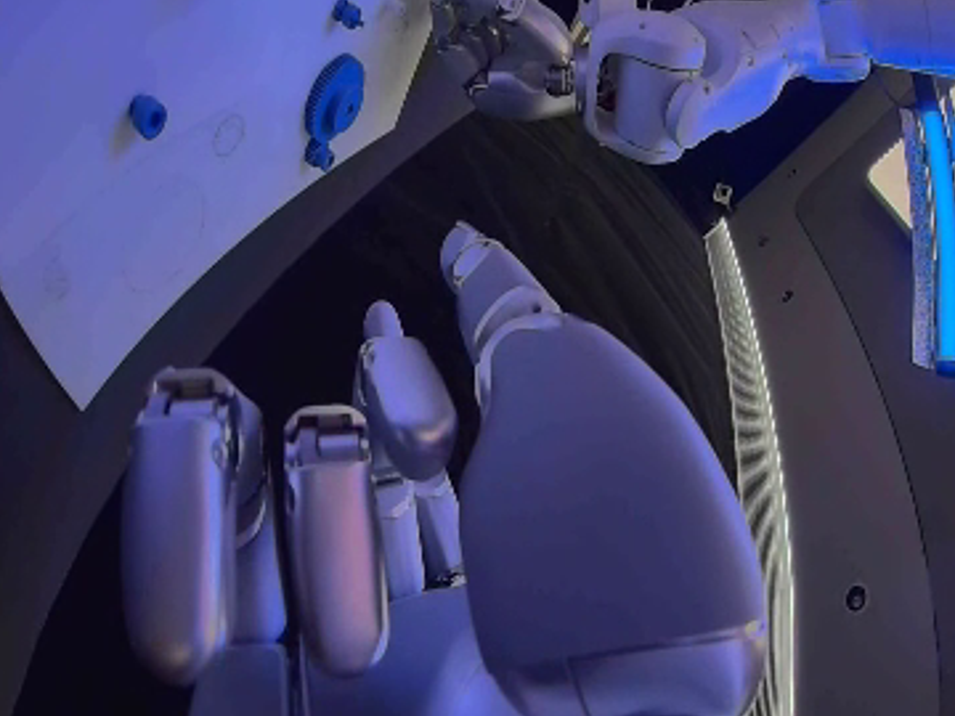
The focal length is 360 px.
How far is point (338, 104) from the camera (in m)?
0.225
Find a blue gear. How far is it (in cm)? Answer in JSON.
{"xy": [332, 104], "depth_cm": 22.4}
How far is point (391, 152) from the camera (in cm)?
44.9
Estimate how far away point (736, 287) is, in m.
1.916
